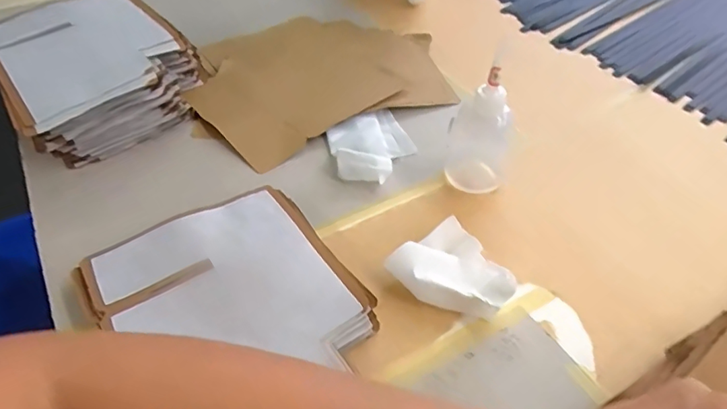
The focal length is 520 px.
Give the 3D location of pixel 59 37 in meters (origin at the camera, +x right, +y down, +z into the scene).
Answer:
(-0.374, -0.206, 0.639)

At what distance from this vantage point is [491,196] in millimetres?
570

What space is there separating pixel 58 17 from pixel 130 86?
191 millimetres

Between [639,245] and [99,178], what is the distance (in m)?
0.599

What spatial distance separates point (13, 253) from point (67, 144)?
33.77 inches

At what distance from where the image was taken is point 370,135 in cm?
62.5

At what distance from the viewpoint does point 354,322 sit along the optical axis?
42.8 centimetres

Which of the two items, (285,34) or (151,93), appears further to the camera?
(285,34)

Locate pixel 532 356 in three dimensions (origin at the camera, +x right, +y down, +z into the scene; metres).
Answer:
(0.140, 0.127, 0.432)

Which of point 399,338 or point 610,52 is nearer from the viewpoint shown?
point 399,338

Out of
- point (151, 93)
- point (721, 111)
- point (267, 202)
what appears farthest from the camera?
point (721, 111)

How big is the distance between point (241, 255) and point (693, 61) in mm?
683

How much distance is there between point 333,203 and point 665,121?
43.4cm

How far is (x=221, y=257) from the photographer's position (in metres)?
0.483

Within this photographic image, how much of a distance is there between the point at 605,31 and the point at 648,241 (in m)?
0.416

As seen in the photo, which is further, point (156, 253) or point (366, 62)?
point (366, 62)

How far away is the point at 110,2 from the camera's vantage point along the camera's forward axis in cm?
65.6

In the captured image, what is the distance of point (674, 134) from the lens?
25.07 inches

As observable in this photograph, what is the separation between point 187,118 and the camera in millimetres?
645

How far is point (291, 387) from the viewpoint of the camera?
23.7 cm

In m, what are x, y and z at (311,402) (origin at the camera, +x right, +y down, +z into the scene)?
(-0.024, 0.090, 0.236)

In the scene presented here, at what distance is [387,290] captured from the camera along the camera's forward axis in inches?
18.78

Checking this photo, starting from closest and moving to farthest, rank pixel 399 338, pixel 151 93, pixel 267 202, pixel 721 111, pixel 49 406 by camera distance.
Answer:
pixel 49 406
pixel 399 338
pixel 267 202
pixel 151 93
pixel 721 111
